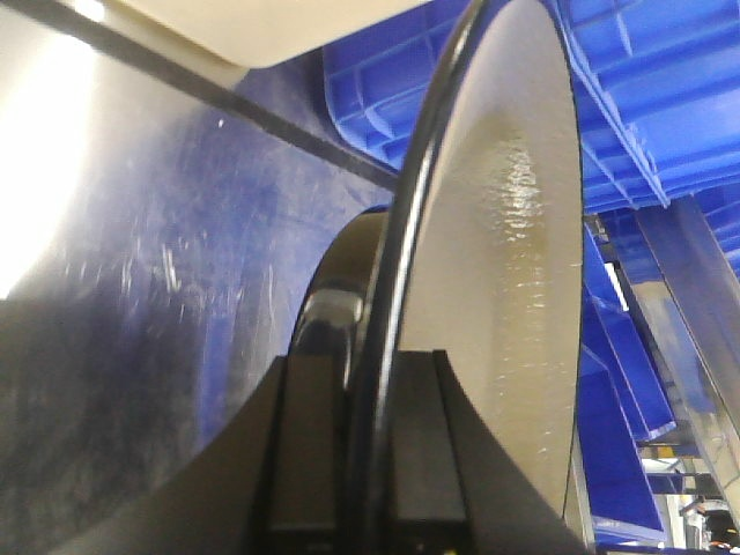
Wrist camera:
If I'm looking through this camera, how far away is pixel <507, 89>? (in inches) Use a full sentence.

The range from the camera to pixel <507, 89> is 6.0 in.

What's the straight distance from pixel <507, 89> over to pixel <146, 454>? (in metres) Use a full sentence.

distance from pixel <507, 89> to pixel <146, 454> is roughly 0.215 m

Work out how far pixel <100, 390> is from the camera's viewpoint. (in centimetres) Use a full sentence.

Seen from the camera, pixel <100, 390> lies at a depth of 24.3 cm.

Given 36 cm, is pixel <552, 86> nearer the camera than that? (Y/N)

Y

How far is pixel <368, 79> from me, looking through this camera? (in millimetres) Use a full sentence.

Pixel <368, 79> lies at roughly 343 mm from the camera.

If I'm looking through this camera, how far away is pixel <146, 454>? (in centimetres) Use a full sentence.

The estimated depth of pixel <146, 454> from the camera is 25.5 cm.

